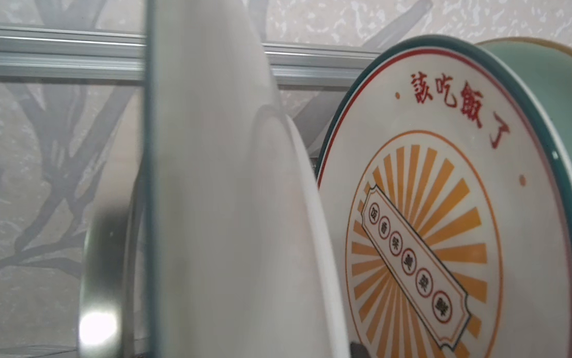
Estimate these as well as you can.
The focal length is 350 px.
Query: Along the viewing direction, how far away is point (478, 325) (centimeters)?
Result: roughly 12.9 cm
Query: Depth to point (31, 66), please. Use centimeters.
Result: roughly 28.8 cm
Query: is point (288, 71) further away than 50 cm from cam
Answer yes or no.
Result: no
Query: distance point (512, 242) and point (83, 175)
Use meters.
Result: roughly 0.400 m
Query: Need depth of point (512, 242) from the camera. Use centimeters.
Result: roughly 11.2 cm
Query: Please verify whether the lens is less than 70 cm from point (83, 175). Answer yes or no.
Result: yes
